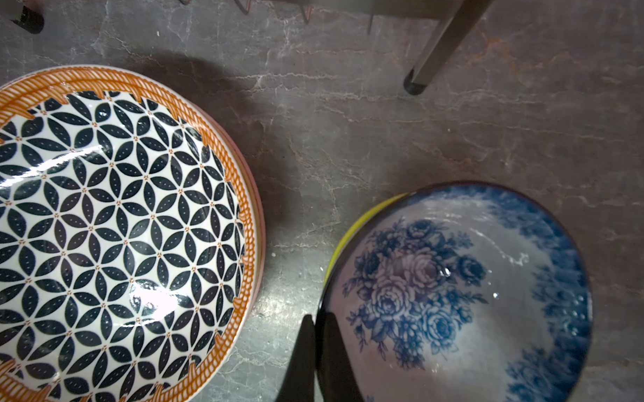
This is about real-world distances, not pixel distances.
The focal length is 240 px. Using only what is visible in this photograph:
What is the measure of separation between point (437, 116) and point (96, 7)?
0.925 ft

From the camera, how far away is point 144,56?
18.2cm

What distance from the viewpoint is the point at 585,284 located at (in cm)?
10.5

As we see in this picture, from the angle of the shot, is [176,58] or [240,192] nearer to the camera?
[240,192]

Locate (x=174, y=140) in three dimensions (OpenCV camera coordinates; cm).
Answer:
(-10.0, -3.8, 15.6)

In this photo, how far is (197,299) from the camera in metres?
0.165

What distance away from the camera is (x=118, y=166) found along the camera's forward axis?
0.536ft

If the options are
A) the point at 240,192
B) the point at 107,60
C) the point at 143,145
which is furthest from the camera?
the point at 107,60

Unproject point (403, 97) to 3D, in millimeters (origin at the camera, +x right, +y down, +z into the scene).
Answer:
(61, -73, 177)

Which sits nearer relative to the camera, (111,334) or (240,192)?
(240,192)

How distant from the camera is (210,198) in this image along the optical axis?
0.529ft

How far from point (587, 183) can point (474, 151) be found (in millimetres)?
82

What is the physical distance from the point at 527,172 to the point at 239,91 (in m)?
0.222

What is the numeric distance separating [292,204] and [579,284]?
0.513 ft

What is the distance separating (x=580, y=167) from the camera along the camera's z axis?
17.5 cm

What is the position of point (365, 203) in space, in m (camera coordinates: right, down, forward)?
(0.033, 0.001, 0.180)

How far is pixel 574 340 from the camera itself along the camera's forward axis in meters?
0.106

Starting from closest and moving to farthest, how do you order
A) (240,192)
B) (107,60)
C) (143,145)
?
(240,192) < (143,145) < (107,60)

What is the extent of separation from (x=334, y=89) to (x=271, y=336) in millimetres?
186

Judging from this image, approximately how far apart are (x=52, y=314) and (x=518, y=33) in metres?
0.382

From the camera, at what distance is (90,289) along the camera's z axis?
166 mm

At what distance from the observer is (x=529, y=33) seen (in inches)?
6.82

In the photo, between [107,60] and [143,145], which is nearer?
[143,145]
